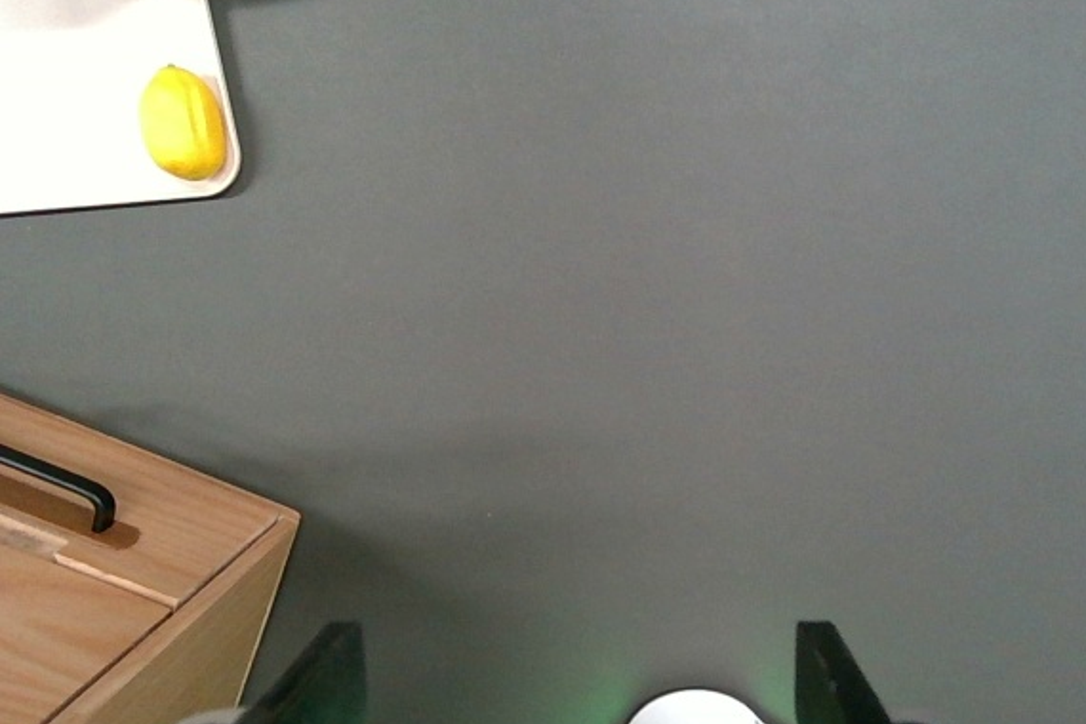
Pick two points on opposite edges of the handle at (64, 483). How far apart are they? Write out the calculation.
Physical size ≈ 9.1 cm
Edges: (18, 450), (113, 519)
Size in the image = √((113 − 18)² + (519 − 450)²) = 117 px
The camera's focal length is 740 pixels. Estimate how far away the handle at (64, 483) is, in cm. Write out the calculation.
Distance from the camera = focal length × physical size / size in the image = 740 × 9.1 / 117 = 57.6 cm
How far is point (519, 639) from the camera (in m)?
0.717
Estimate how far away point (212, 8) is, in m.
0.559
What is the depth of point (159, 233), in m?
0.607
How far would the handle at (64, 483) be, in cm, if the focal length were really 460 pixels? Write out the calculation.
Distance from the camera = focal length × physical size / size in the image = 460 × 9.1 / 117 = 35.8 cm
